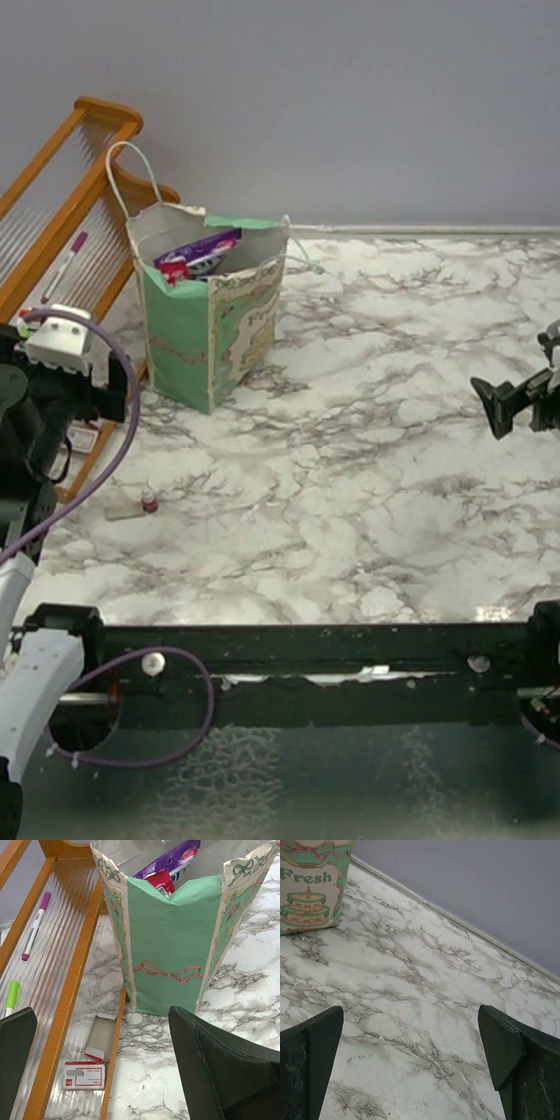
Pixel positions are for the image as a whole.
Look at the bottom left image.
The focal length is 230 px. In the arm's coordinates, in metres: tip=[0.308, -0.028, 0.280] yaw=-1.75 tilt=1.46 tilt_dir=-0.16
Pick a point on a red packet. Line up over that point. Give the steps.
Red packet: pixel (161, 881)
Going straight down, the gripper lands at: (137, 1083)
Offset right in the picture ≈ 0.060 m
Offset up in the picture ≈ 0.188 m
Picture right, in the arm's axes = (cos(yaw), sin(yaw)) = (cos(-1.75), sin(-1.75)) = (-0.178, -0.984)
Picture up, in the arm's axes = (-sin(yaw), cos(yaw)) = (0.984, -0.178)
Move = offset right × picture right + offset up × picture up = 0.060 × (-0.178, -0.984) + 0.188 × (0.984, -0.178) = (0.174, -0.093) m
New position = tip + move = (0.308, -0.028) + (0.174, -0.093) = (0.482, -0.121) m
Length of the move = √(0.174² + (-0.093)²) = 0.197 m
Lined up before the move (within 0.02 m)? 0.197 ≥ 0.02, so no
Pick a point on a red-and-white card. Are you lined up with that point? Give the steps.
Red-and-white card: pixel (83, 1076)
Going straight down, the gripper lands at: (137, 1083)
Offset right in the picture ≈ -0.085 m
Offset up in the picture ≈ 0.009 m
Picture right, in the arm's axes = (cos(yaw), sin(yaw)) = (cos(-1.75), sin(-1.75)) = (-0.178, -0.984)
Picture up, in the arm's axes = (-sin(yaw), cos(yaw)) = (0.984, -0.178)
Move = offset right × picture right + offset up × picture up = -0.085 × (-0.178, -0.984) + 0.009 × (0.984, -0.178) = (0.024, 0.082) m
New position = tip + move = (0.308, -0.028) + (0.024, 0.082) = (0.332, 0.054) m
Length of the move = √(0.024² + 0.082²) = 0.085 m
Lined up (within 0.02 m)? 0.085 ≥ 0.02, so no
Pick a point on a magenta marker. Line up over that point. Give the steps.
Magenta marker: pixel (34, 928)
Going straight down, the gripper lands at: (137, 1083)
Offset right in the picture ≈ -0.133 m
Offset up in the picture ≈ 0.202 m
Picture right, in the arm's axes = (cos(yaw), sin(yaw)) = (cos(-1.75), sin(-1.75)) = (-0.178, -0.984)
Picture up, in the arm's axes = (-sin(yaw), cos(yaw)) = (0.984, -0.178)
Move = offset right × picture right + offset up × picture up = -0.133 × (-0.178, -0.984) + 0.202 × (0.984, -0.178) = (0.222, 0.095) m
New position = tip + move = (0.308, -0.028) + (0.222, 0.095) = (0.530, 0.067) m
Length of the move = √(0.222² + 0.095²) = 0.241 m
Lined up before the move (within 0.02 m)? 0.241 ≥ 0.02, so no
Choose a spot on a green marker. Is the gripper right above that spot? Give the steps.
Green marker: pixel (12, 997)
Going straight down, the gripper lands at: (137, 1083)
Offset right in the picture ≈ -0.144 m
Offset up in the picture ≈ 0.082 m
Picture right, in the arm's axes = (cos(yaw), sin(yaw)) = (cos(-1.75), sin(-1.75)) = (-0.178, -0.984)
Picture up, in the arm's axes = (-sin(yaw), cos(yaw)) = (0.984, -0.178)
Move = offset right × picture right + offset up × picture up = -0.144 × (-0.178, -0.984) + 0.082 × (0.984, -0.178) = (0.106, 0.127) m
New position = tip + move = (0.308, -0.028) + (0.106, 0.127) = (0.414, 0.099) m
Length of the move = √(0.106² + 0.127²) = 0.165 m
Lined up (within 0.02 m)? 0.165 ≥ 0.02, so no
